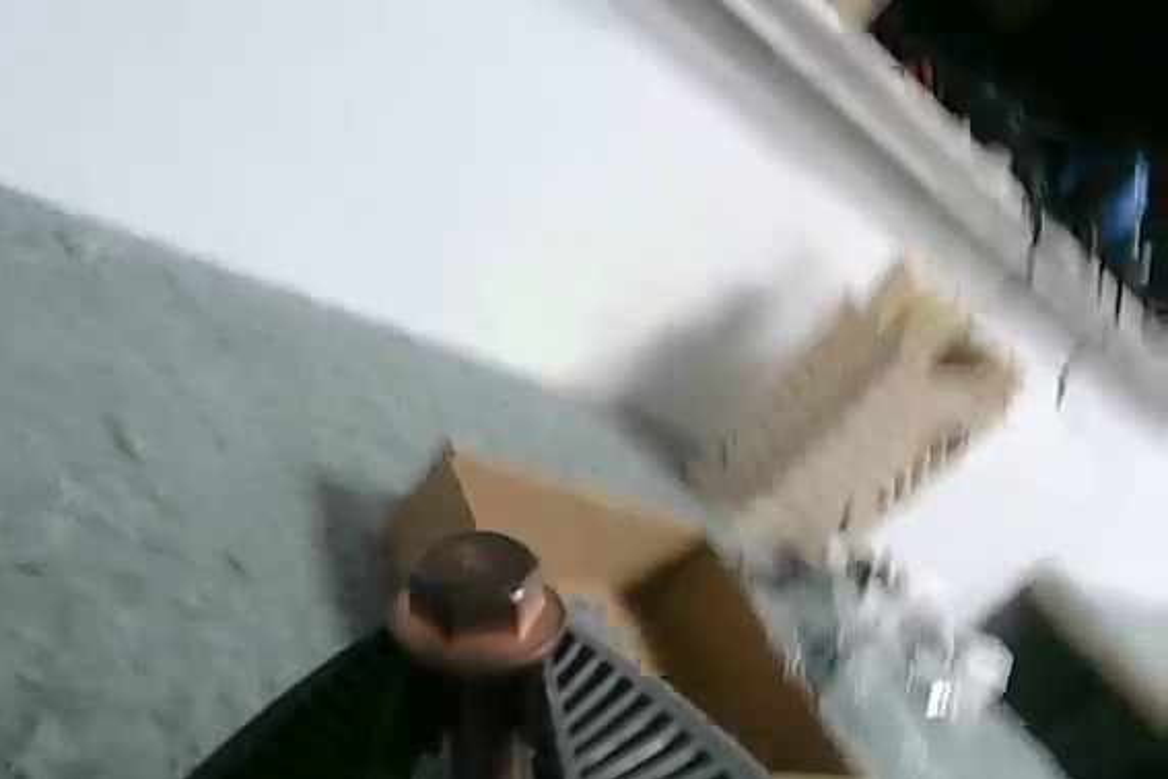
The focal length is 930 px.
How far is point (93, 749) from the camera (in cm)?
22.3
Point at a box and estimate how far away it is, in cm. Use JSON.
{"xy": [662, 582], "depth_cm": 45.1}
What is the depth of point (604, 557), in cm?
42.7
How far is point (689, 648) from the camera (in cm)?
44.1
